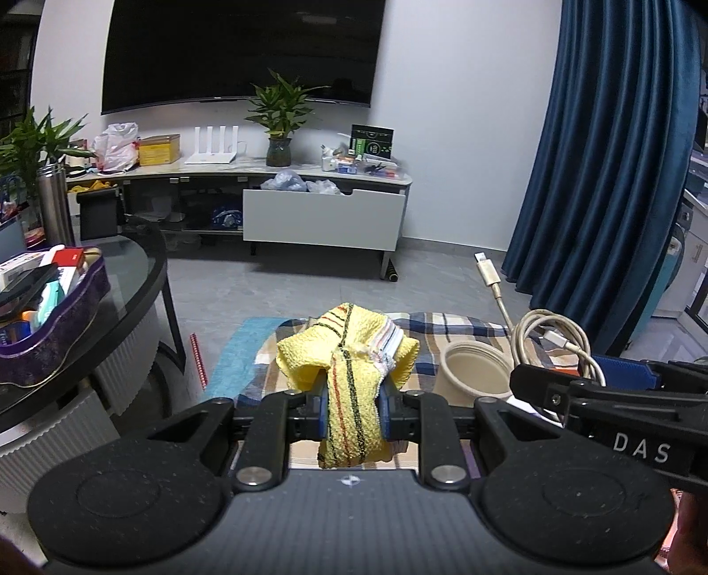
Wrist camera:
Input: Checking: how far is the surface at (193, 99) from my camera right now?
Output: The depth is 1.20 m.
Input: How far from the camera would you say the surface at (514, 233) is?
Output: Maybe 1.60 m.
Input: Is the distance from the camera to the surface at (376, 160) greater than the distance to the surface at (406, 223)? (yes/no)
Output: No.
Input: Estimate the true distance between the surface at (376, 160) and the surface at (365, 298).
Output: Approximately 0.62 m.
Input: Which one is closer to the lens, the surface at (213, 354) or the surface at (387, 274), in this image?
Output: Should be the surface at (213, 354).
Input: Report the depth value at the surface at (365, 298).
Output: 1.32 m.
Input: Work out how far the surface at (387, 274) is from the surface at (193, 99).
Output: I'd say 1.25 m.
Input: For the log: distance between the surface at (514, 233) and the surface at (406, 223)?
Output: My estimate is 0.59 m.
